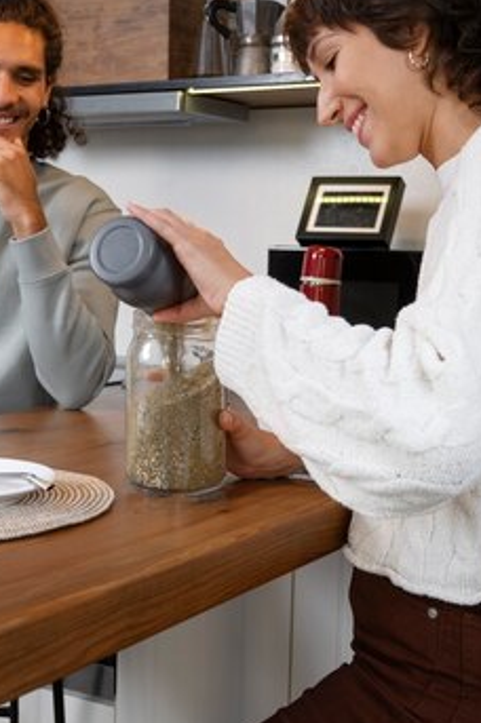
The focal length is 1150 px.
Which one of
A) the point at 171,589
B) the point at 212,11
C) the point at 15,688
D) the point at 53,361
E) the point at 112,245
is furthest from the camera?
the point at 212,11

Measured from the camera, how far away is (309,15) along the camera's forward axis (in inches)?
49.8

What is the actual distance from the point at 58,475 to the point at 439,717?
452mm

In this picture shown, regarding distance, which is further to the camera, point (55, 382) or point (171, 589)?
point (55, 382)

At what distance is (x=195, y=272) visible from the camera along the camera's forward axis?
1.09 metres

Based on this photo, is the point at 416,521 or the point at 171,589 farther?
the point at 416,521

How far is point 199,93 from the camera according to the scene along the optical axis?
9.13 ft

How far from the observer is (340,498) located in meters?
1.00

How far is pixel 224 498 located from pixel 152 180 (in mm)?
2192

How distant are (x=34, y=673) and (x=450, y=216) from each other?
64 cm

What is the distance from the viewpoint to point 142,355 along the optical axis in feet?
3.82

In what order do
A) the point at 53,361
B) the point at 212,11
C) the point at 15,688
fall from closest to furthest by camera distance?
the point at 15,688, the point at 53,361, the point at 212,11

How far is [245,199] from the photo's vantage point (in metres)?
3.12

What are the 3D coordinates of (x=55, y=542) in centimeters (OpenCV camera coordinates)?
(-15, 15, 94)

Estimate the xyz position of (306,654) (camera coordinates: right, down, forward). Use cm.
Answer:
(12, 52, 205)

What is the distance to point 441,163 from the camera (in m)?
1.25

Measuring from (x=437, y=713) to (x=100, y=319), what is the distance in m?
1.05

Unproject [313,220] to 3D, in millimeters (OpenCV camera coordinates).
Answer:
(169, -329, 2673)

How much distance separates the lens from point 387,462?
96 cm

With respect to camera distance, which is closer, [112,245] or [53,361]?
[112,245]

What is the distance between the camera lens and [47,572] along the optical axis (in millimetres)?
853

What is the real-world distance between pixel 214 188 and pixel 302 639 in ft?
4.86

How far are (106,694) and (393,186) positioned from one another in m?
1.27
